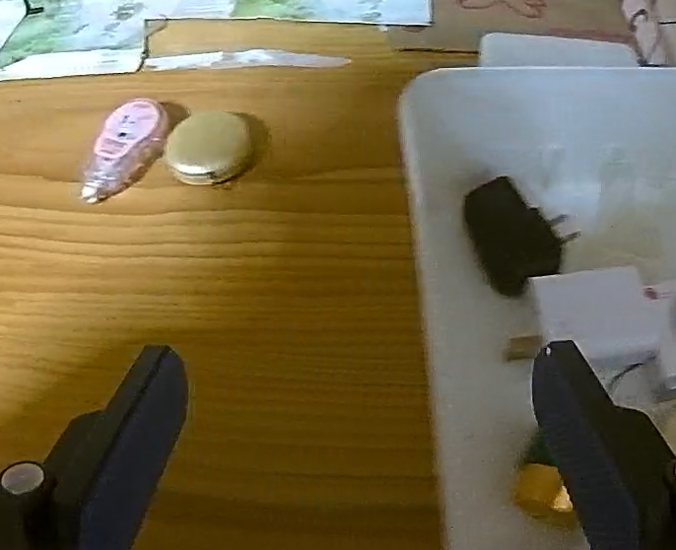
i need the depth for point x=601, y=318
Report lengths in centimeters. 26.1
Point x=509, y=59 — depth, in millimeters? 350
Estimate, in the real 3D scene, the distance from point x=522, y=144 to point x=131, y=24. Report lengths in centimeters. 32.6
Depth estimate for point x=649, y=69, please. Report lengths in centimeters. 25.5
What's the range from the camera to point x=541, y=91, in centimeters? 26.8
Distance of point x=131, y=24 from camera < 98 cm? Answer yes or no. Yes
